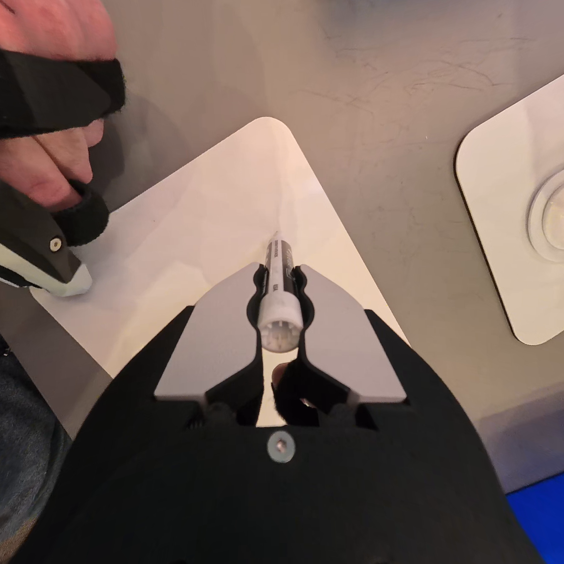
<question>Can you tell how far the spot at pixel <59, 7> is from the camera? Measure in cm. Leave out the unit.</question>
<answer>8.4</answer>
<question>Can you tell how far the spot at pixel <363, 97> is from the camera? Measure in cm. Leave out the unit.</question>
<answer>18.7</answer>
<question>Can you tell how far the spot at pixel <498, 70> is from the camera? Measure in cm. Leave out the unit.</question>
<answer>19.8</answer>
<question>Can you tell how far the spot at pixel <13, 331> is from the camera? Measure in cm. Leave out the unit.</question>
<answer>18.2</answer>
<question>Can you tell how far the spot at pixel <498, 44> is from the camera? Measure in cm. Leave out the unit.</question>
<answer>19.4</answer>
<question>Can you tell how far the spot at pixel <283, 233> is from the camera? Measure in cm. Leave out the unit.</question>
<answer>19.6</answer>
<question>Let me know whether the spot at pixel <305, 35> is farther from the camera than 35 centimeters.</question>
<answer>no</answer>
